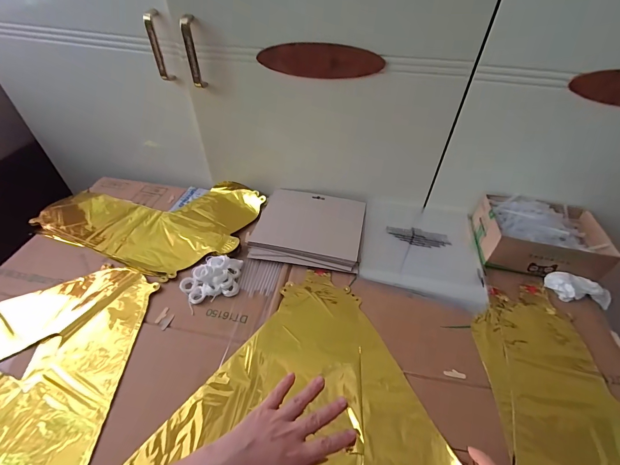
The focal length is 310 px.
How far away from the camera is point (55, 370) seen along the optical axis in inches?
16.30

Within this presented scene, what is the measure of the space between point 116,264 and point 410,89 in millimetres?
658

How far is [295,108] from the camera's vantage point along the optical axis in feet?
2.112

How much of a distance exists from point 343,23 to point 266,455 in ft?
2.495

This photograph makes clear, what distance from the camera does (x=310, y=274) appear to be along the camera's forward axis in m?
0.529

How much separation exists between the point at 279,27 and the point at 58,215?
57.6cm

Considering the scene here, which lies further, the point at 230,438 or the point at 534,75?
the point at 534,75

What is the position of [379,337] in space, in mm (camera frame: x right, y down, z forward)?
(99, 149, 445)

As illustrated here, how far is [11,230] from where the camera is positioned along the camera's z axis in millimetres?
690

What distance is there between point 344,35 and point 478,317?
61.3cm

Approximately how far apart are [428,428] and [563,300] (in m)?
0.327

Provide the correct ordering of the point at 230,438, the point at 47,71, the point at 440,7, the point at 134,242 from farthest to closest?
the point at 47,71, the point at 440,7, the point at 134,242, the point at 230,438

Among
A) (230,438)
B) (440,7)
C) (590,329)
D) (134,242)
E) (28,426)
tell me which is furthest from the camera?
(440,7)

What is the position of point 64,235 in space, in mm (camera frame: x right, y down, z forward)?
(-464, 6, 588)

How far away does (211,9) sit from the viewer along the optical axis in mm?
516

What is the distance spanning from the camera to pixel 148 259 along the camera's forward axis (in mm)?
547

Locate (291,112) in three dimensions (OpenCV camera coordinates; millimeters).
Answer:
(-38, -248, 646)

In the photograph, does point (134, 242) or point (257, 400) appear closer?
point (257, 400)

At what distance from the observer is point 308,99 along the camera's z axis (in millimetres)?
643

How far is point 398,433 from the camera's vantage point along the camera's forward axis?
366 mm

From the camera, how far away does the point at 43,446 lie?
1.162 feet

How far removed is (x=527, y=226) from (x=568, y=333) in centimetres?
17.5

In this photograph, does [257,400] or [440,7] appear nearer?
[257,400]
